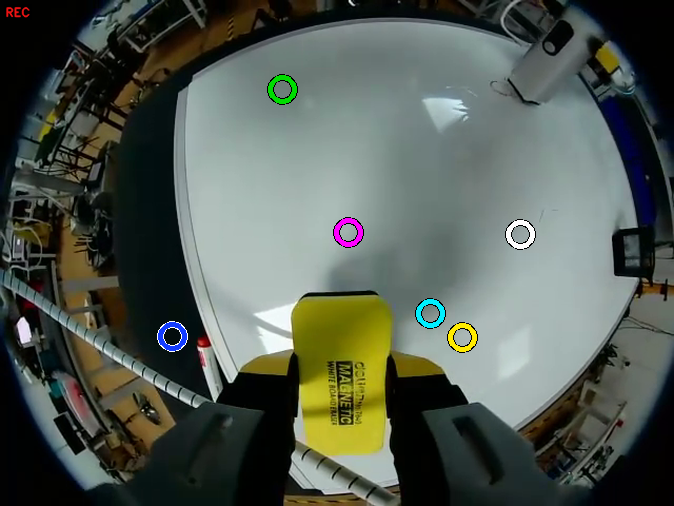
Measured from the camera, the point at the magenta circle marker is 164 mm away.
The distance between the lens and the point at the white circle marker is 158 mm.
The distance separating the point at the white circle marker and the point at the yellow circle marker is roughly 111 mm.
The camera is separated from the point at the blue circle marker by 171 mm.
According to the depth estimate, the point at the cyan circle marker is 162 mm from the camera.
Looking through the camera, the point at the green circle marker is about 166 mm away.
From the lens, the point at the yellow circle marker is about 160 mm away.
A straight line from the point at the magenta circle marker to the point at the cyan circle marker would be 90 mm long.
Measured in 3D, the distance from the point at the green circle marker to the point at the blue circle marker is 276 mm.
